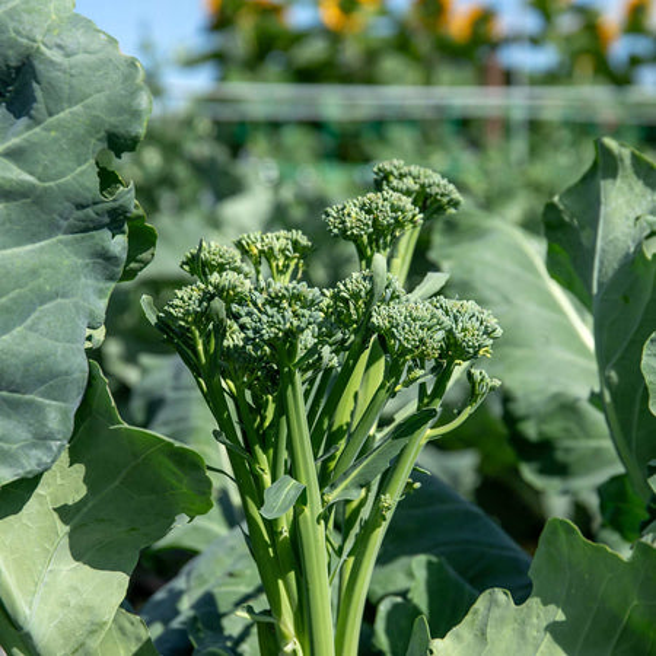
Q1. the broccoli floret seen at (372,222), width
(Unit: cm)
A1. around 3.7 cm

Q2. What would a ruler say the cluster of florets seen at (317,321) is, lengthwise, in cm?
A2. around 12.9 cm

Q3. Which would the camera see as farther away: the cluster of florets seen at (317,321) or the large green leaf seen at (534,353)?
A3. the large green leaf

Q4. what depth is the green stem seen at (255,519) at
(Unit: cm)
A4. around 57.8 cm

